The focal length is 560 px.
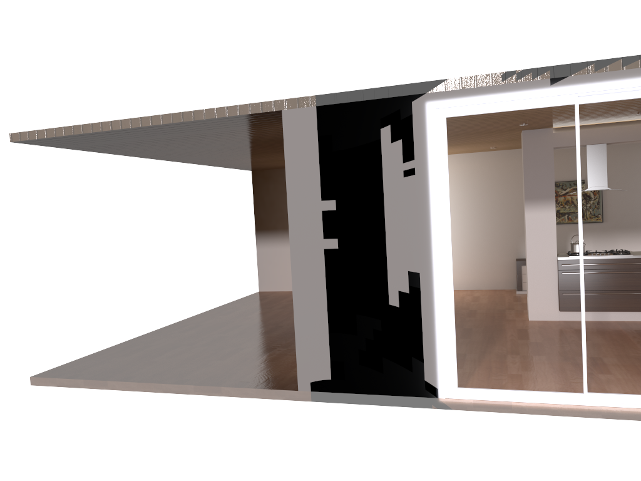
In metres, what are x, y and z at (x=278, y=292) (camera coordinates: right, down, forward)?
(-0.91, 1.14, 12.12)

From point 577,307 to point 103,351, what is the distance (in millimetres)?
6520

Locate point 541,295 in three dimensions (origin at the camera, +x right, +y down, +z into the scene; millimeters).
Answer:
(3142, 787, 7883)

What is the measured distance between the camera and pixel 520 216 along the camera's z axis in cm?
1066

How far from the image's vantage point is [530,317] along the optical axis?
26.1ft

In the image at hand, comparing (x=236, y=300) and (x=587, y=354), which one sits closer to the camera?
(x=587, y=354)

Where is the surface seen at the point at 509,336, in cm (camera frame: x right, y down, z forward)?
(241, 123, 708)

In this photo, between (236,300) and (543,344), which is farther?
(236,300)

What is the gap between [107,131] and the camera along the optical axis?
19.4 feet

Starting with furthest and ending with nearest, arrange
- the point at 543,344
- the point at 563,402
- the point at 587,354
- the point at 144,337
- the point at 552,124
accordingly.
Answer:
the point at 144,337, the point at 552,124, the point at 543,344, the point at 587,354, the point at 563,402

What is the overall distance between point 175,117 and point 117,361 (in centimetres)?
324

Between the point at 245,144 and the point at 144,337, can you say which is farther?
the point at 144,337

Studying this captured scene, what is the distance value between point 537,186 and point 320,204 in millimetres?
4040

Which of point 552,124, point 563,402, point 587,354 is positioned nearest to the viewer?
point 563,402

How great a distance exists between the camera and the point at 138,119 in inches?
226

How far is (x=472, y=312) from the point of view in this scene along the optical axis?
344 inches

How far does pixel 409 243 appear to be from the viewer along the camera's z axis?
496 cm

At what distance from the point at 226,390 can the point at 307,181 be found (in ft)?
7.48

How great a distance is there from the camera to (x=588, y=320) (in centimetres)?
772

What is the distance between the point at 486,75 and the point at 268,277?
844 centimetres

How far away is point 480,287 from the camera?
432 inches

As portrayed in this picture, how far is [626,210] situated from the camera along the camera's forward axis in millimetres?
10091

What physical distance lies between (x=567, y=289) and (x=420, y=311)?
372 cm
